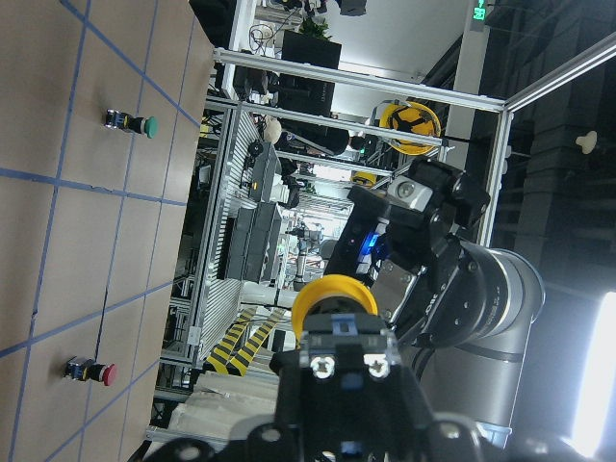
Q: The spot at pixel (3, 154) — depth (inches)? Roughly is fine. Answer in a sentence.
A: Looking through the camera, the spot at pixel (3, 154) is about 21 inches away.
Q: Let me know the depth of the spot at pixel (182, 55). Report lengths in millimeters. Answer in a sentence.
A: In this image, the depth of the spot at pixel (182, 55) is roughly 1093 millimeters.
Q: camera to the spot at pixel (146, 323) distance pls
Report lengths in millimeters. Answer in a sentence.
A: From where the picture was taken, the spot at pixel (146, 323) is about 1190 millimeters away.
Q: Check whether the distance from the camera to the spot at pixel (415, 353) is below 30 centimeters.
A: no
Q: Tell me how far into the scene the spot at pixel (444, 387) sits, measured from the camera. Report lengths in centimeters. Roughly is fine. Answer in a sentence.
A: Seen from the camera, the spot at pixel (444, 387) lies at a depth of 39 centimeters.
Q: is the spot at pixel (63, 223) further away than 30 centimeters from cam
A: yes
